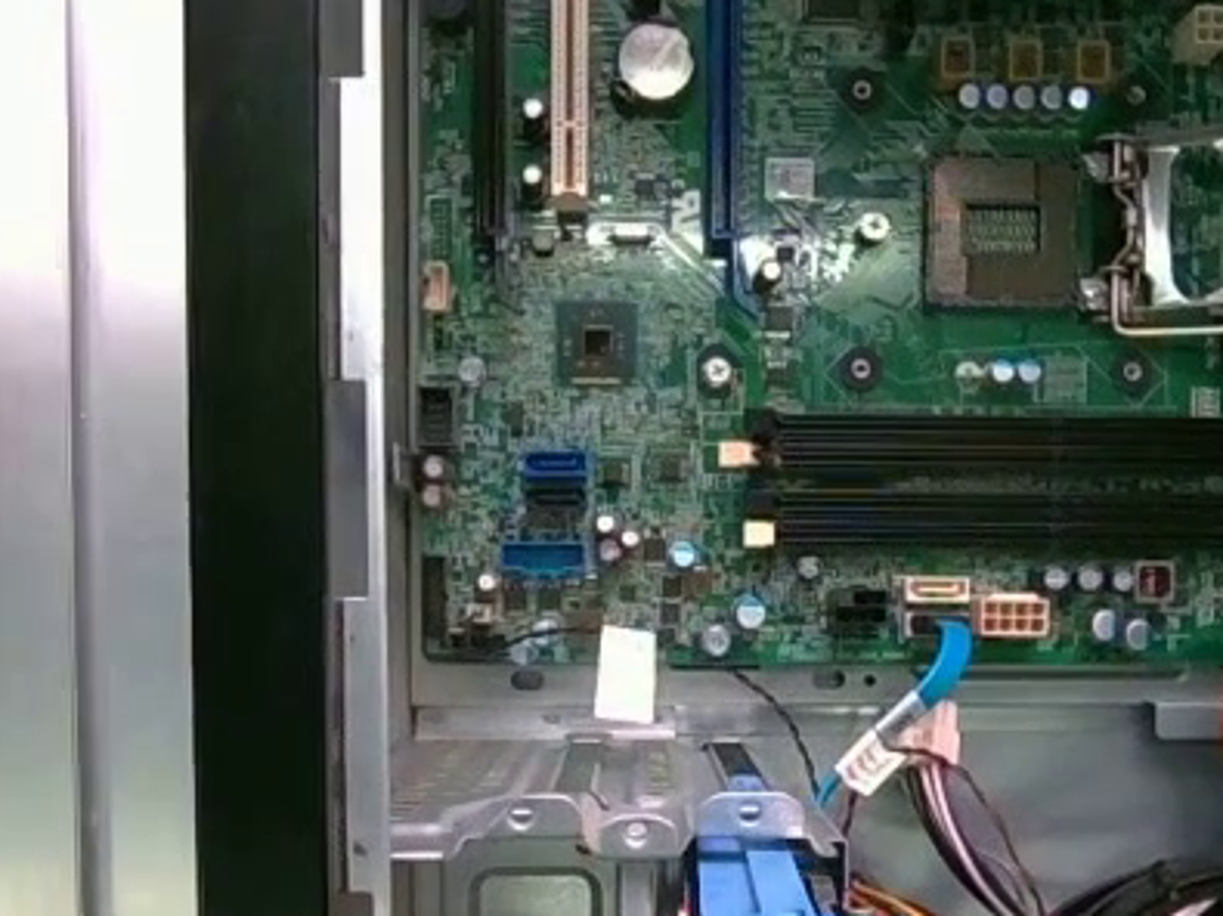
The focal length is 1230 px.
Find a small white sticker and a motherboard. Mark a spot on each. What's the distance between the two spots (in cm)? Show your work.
Small white sticker: pixel (623, 691), depth ≈ 28.0 cm
Motherboard: pixel (781, 385), depth ≈ 33.3 cm
Offset in the image plane ≈ 9.0 cm
Depth offset = 33.3 - 28.0 = 5.3 cm
Total distance = √(offset in the image plane² + depth offset²) = √(9.0² + 5.3²) = 10.4 cm
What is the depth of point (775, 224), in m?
0.332
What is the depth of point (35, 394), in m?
0.344
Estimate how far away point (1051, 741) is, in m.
0.351
